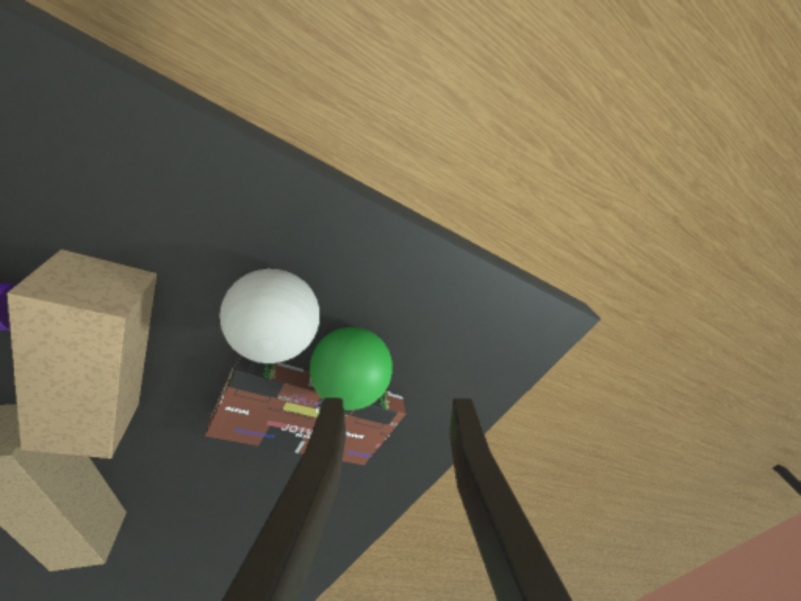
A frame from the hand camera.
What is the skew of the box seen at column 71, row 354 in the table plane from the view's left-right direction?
65 deg
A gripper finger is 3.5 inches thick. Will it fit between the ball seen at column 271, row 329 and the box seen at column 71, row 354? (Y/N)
N
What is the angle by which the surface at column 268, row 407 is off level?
0 deg
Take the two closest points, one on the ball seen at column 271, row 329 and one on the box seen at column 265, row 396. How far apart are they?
1.4 inches
